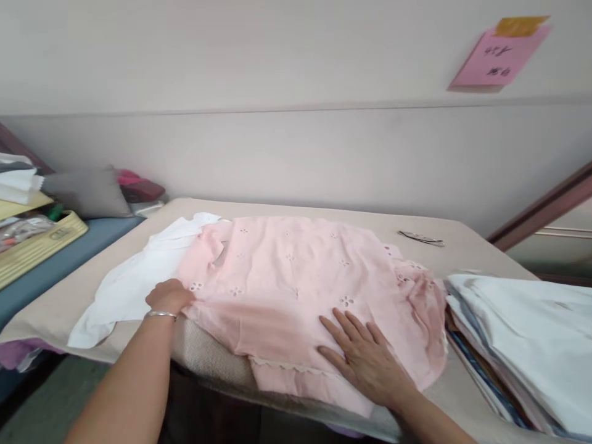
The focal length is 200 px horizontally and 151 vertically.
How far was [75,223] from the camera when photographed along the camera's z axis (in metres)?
0.52

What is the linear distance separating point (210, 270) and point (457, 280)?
0.59 meters

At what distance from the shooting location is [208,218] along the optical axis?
29.09 inches

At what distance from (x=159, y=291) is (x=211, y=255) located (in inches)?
8.56

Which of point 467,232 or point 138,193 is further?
point 467,232

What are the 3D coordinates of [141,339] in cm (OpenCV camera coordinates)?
(-23.3, 24.5, 24.5)

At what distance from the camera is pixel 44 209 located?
51.2 centimetres

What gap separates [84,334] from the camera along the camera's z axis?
291 mm

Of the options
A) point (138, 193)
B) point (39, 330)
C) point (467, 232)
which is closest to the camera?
point (39, 330)

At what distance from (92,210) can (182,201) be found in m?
0.38

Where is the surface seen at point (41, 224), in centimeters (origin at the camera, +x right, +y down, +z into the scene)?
(-75.6, 1.1, 39.4)

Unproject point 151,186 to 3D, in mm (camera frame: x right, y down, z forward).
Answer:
(-696, -240, 805)

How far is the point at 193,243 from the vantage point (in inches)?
22.65

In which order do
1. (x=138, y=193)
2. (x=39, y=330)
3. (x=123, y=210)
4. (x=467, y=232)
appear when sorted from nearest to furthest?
(x=39, y=330)
(x=123, y=210)
(x=138, y=193)
(x=467, y=232)

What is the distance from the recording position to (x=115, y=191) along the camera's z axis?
2.116 feet

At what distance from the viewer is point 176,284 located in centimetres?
37.3

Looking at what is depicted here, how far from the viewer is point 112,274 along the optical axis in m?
0.41

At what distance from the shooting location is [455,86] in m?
0.73

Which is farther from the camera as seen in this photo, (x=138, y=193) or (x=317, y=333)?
(x=138, y=193)

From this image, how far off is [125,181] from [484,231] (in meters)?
1.61

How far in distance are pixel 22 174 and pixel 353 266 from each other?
1032 millimetres

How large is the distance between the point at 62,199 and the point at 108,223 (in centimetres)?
21.4
